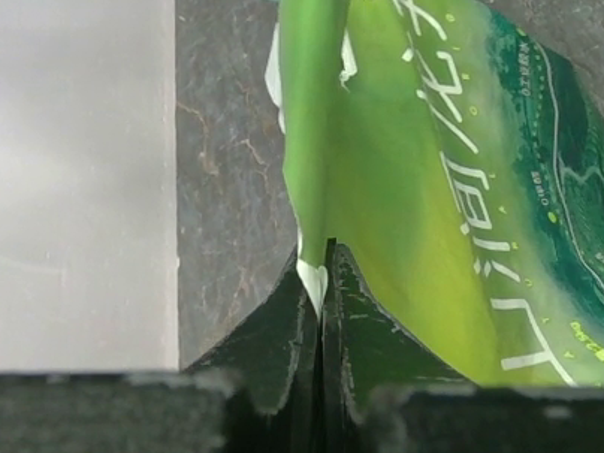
Behind the spot at pixel [302, 349], at a greater camera distance, sits the spot at pixel [62, 44], by 51.6 cm.
The spot at pixel [29, 106] is at a depth of 57.7 cm.
Looking through the camera, the spot at pixel [262, 247] is about 56.9 cm away.
The distance between the camera and the spot at pixel [570, 3] comes out to 38.5 cm.
Of the spot at pixel [534, 280] and the spot at pixel [296, 334], the camera is farther from the spot at pixel [534, 280].
